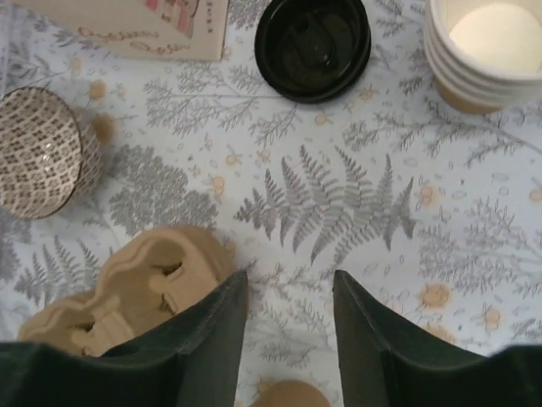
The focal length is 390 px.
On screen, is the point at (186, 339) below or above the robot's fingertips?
below
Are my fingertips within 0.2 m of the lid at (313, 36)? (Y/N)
N
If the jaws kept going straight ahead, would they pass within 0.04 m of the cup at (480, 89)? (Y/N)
N
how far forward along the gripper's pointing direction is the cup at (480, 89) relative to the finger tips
about 0.100 m
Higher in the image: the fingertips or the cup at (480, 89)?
the cup at (480, 89)
